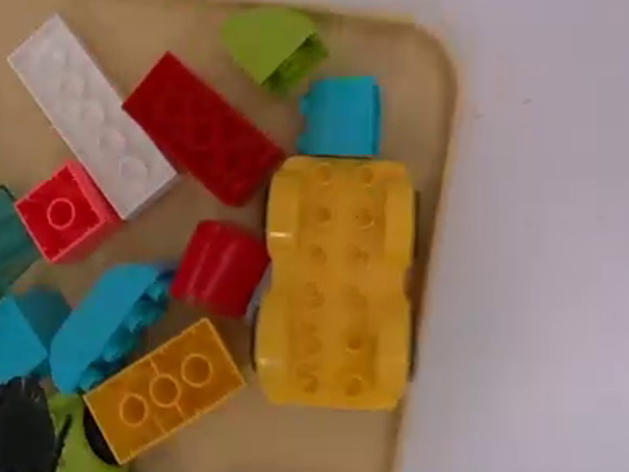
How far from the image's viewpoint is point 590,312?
0.261m

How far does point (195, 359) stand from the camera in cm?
27.0

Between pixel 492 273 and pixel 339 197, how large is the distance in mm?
76

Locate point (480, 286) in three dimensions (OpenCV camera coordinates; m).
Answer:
(0.072, 0.021, 0.271)

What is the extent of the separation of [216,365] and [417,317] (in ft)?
0.286

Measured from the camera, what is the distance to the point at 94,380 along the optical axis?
0.275 m

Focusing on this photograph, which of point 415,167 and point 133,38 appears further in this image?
point 133,38

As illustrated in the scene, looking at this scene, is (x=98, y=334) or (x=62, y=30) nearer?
(x=98, y=334)

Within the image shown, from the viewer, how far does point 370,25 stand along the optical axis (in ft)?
0.911

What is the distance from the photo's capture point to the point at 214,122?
0.269 m

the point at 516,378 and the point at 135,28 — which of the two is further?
the point at 135,28

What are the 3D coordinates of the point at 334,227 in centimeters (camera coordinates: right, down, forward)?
(0.8, -0.3, 25.1)

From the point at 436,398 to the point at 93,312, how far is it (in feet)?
0.488

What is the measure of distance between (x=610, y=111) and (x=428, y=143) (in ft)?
0.258

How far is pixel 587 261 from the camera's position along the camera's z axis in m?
0.262

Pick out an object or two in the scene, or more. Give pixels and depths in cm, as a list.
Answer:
- white brick (93, 115): 29.2 cm
- orange brick (166, 388): 27.2 cm

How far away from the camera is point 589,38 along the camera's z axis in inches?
10.35

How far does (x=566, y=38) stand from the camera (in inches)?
10.43
